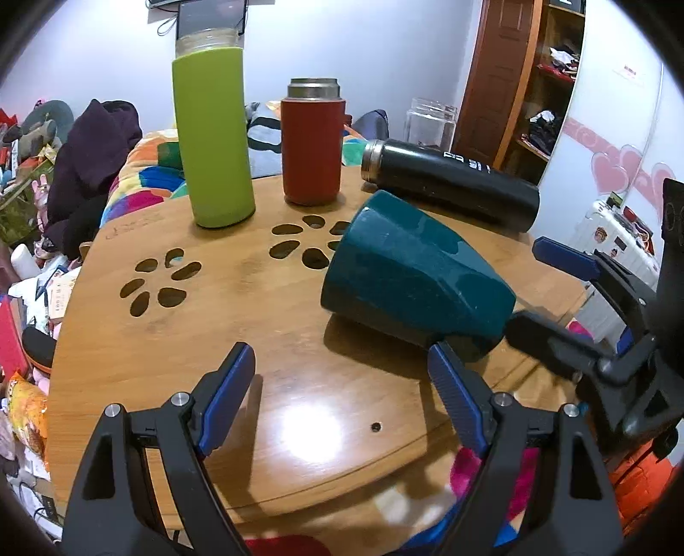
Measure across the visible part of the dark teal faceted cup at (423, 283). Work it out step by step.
True span ~ 6.1 cm
Endpoints: (398, 338), (449, 228)
Span in pixels = sqrt((449 - 398)**2 + (338 - 228)**2) = 121 px
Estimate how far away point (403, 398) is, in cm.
12.6
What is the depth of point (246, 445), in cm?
10.2
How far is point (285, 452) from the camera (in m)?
0.102
